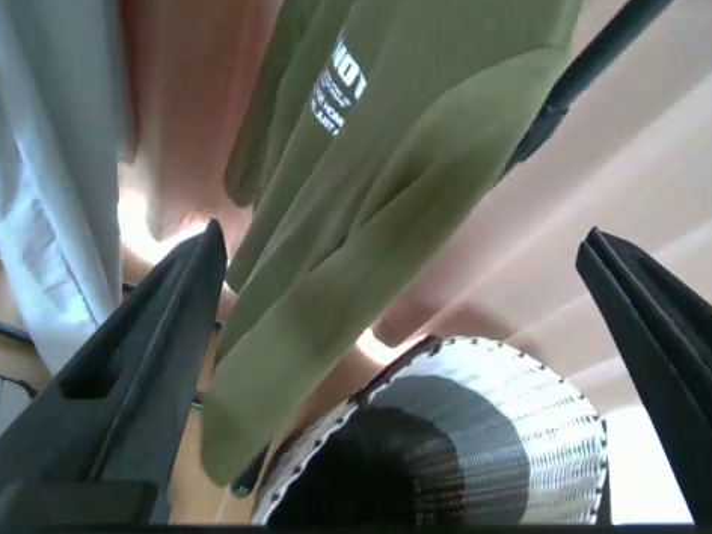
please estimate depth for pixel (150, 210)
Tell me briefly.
The estimated depth of pixel (150, 210) from the camera is 93.5 cm.

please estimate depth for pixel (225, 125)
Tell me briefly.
The estimated depth of pixel (225, 125) from the camera is 73.2 cm.

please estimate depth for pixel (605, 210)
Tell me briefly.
The estimated depth of pixel (605, 210) from the camera is 70.1 cm.

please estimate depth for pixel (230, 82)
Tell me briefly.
The estimated depth of pixel (230, 82) from the camera is 65.4 cm.

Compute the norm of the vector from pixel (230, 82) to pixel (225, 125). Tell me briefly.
Measured point to point, pixel (230, 82) and pixel (225, 125) are 9.0 cm apart.

